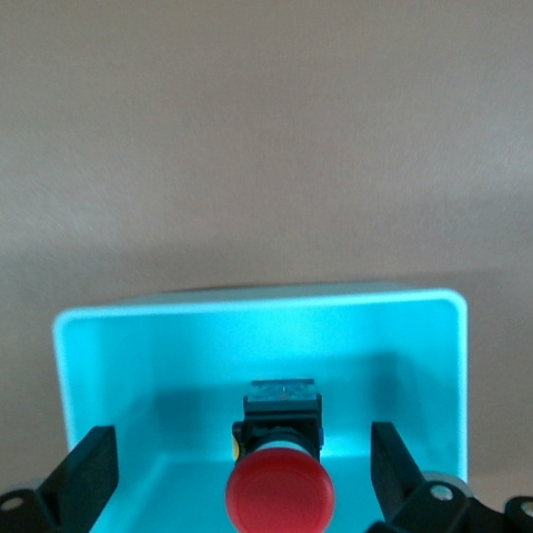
From the hand's current position, the red button is to the right.
